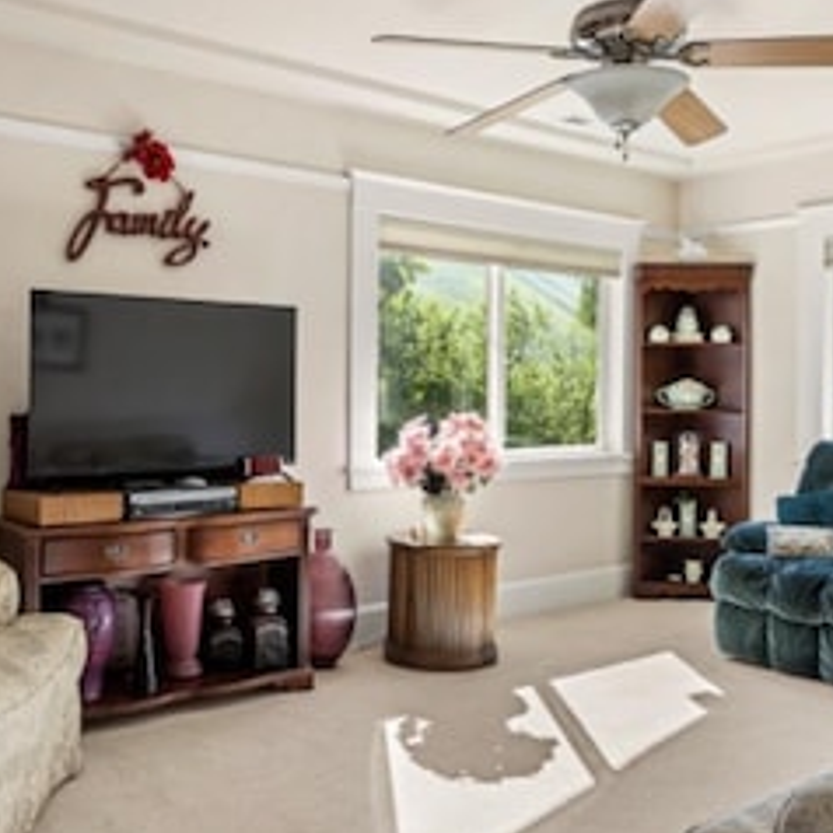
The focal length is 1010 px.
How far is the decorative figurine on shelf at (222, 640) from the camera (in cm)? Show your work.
Opposite edges: (225, 597), (225, 673)
Physical size ≈ 29.7 cm
Size in pixels = 673 − 597 = 76 px
Depth = focal length × physical size / size in pixels = 1010 × 29.7 / 76 = 394.7 cm
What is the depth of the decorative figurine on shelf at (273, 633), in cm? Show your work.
Opposite edges: (269, 585), (271, 670)
Physical size ≈ 33.3 cm
Size in pixels = √((271 − 269)² + (670 − 585)²) = 85 px
Depth = focal length × physical size / size in pixels = 1010 × 33.3 / 85 = 395.7 cm
